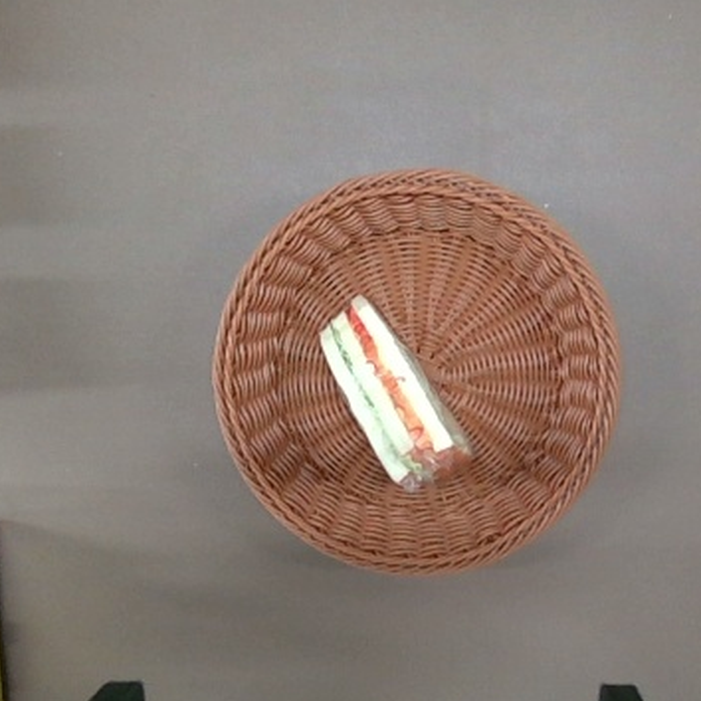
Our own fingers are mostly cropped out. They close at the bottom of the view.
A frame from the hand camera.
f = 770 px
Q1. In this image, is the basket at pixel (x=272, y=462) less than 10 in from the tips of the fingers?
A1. no

